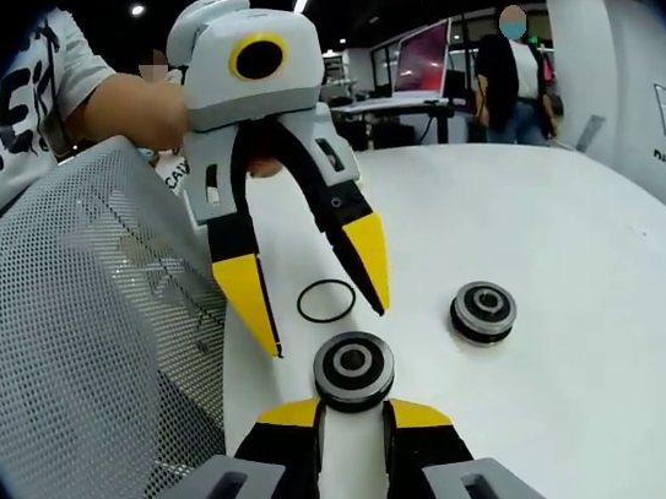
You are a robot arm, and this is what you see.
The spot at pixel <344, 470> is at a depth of 9.0 cm.
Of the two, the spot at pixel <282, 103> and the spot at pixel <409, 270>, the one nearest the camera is the spot at pixel <282, 103>.
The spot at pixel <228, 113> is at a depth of 12.0 cm.
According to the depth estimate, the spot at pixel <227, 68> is 9.7 cm from the camera.
